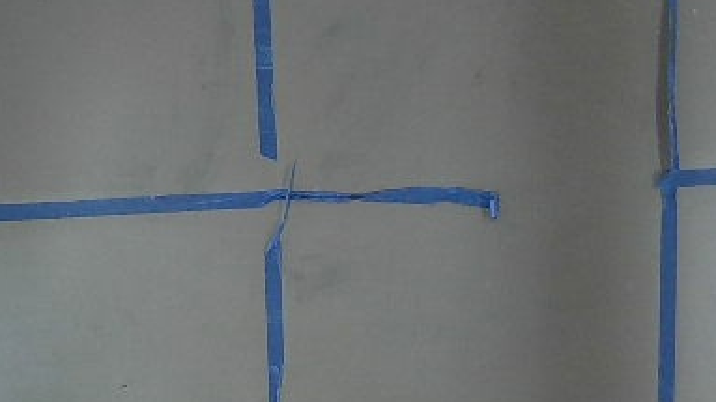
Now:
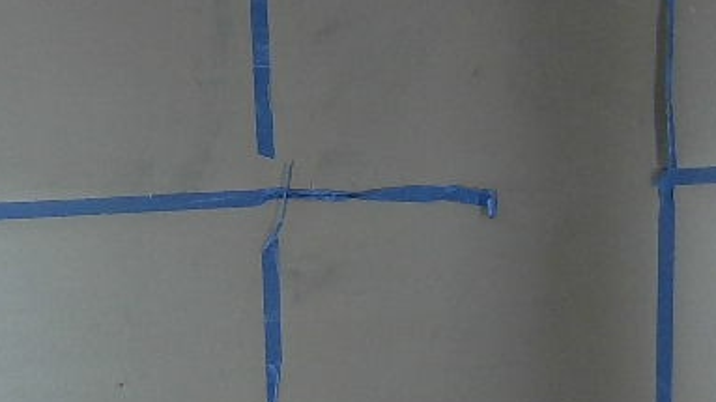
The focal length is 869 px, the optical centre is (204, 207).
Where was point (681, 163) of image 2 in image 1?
[683, 165]
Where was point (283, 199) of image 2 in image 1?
[285, 200]
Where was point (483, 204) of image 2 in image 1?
[485, 206]
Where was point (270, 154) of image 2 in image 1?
[272, 155]
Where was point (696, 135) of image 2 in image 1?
[698, 137]
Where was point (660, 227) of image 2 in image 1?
[663, 228]
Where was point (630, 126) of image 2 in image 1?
[633, 128]
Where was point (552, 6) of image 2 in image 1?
[554, 8]
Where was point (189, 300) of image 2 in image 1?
[192, 301]
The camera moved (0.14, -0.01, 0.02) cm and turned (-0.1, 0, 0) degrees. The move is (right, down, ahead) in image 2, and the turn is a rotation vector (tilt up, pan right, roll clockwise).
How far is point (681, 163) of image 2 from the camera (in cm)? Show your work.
In image 1: (683, 165)
Lens distortion: small
With the camera's turn undone = (683, 165) rotated by (0.1, 0, 0) degrees = (683, 163)
Shift in x = 683 - 681 = 2 px, too small to triangulate
Estimated depth ≈ 50.6 cm
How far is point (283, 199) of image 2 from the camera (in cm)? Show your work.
In image 1: (285, 200)
Lens distortion: small
With the camera's turn undone = (285, 200) rotated by (0.1, 0, 0) degrees = (285, 198)
Shift in x = 285 - 283 = 2 px, too small to triangulate
Estimated depth ≈ 50.6 cm
